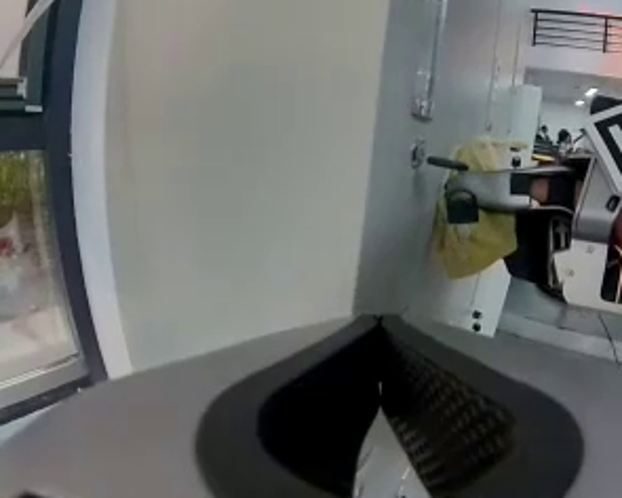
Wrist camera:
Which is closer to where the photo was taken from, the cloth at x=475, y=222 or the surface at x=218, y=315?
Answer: the cloth at x=475, y=222
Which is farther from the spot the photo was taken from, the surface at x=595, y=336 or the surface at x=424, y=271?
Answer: the surface at x=595, y=336
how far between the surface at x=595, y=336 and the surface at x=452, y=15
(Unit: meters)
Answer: 1.85 m
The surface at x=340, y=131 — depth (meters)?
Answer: 0.16 m
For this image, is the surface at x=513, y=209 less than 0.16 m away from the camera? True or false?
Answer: false
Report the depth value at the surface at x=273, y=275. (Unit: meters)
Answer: 0.23 m
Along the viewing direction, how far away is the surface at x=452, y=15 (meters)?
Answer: 0.18 m
